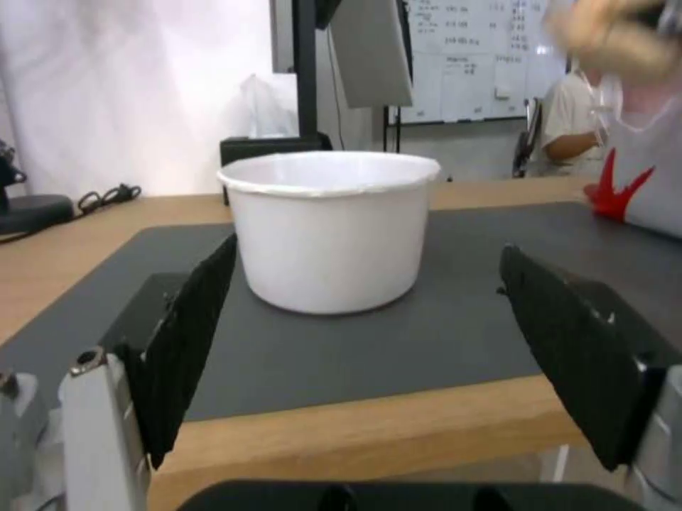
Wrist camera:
From the lens, the spot at pixel (324, 69) is about 286 cm away.
In this image, the depth of the spot at pixel (234, 392) is roughly 24 cm.
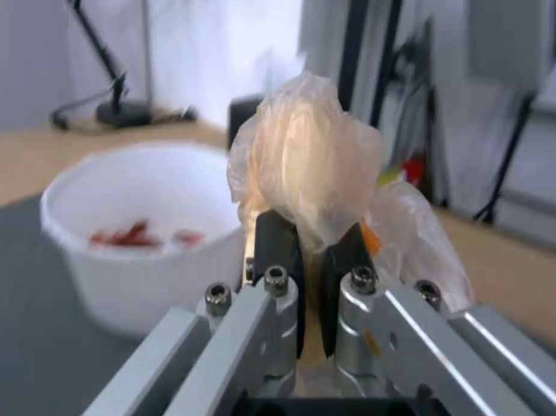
From the lens, the spot at pixel (544, 114) is about 223 cm away.
In this image, the depth of the spot at pixel (214, 161) is roughly 44 cm.
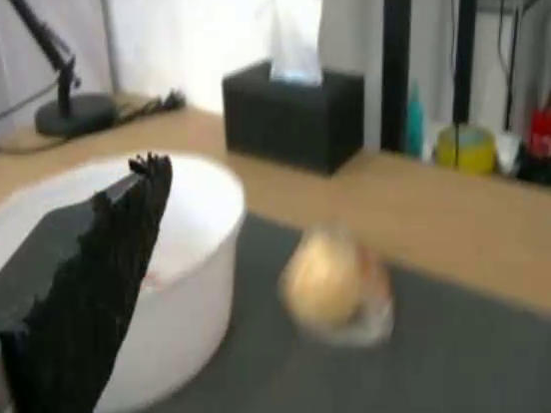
From the lens, the black tissue box seen at (296, 114) is about 74 cm away.
In this image, the depth of the white round bowl seen at (181, 283) is roughly 39 cm.
